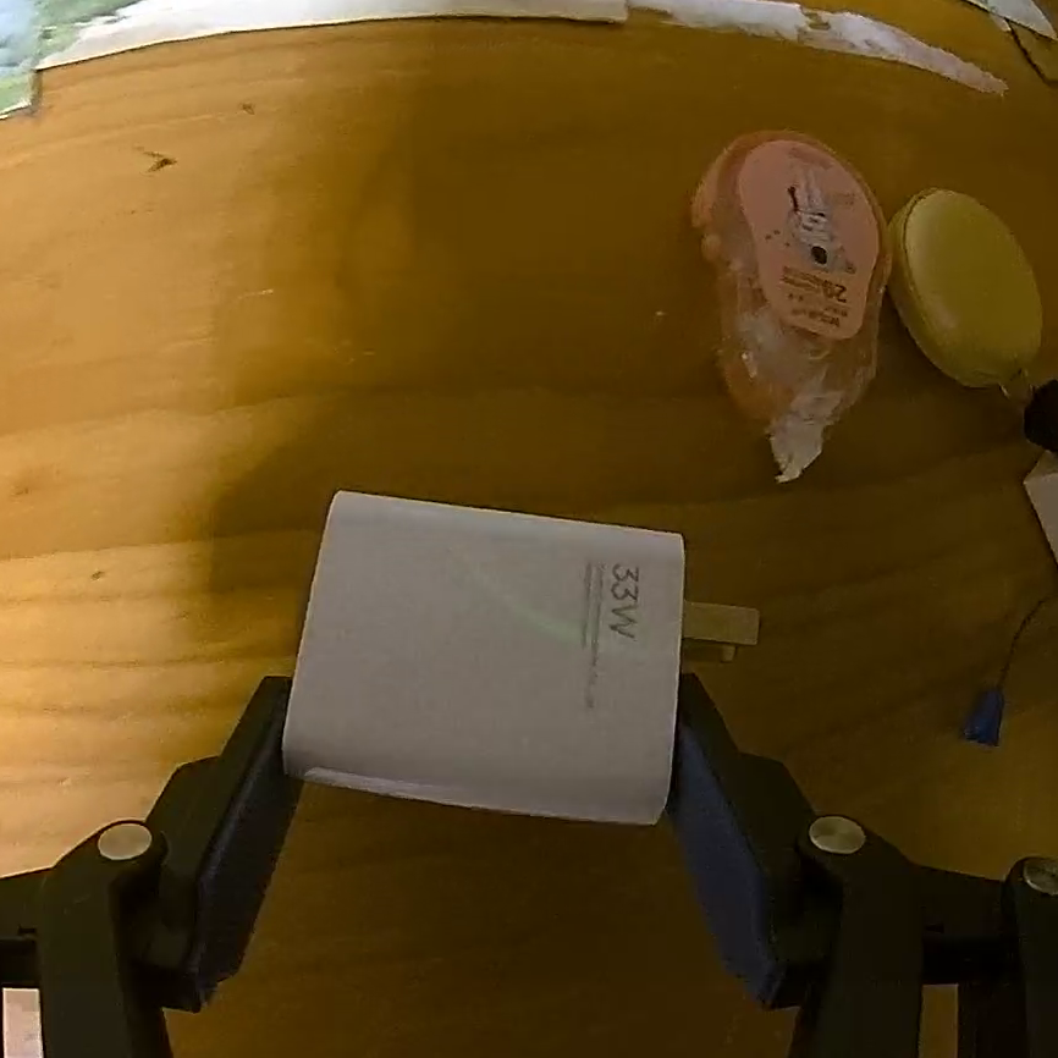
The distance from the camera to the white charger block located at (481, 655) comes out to 10 centimeters.
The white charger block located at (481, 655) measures 5 centimeters across.
